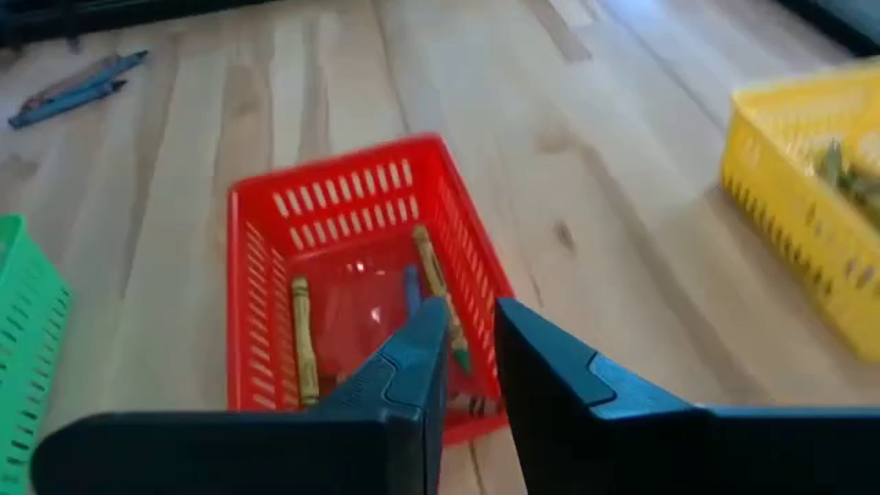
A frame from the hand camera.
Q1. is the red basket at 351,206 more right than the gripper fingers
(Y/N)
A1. N.

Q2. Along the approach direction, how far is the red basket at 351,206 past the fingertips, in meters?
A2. 0.15

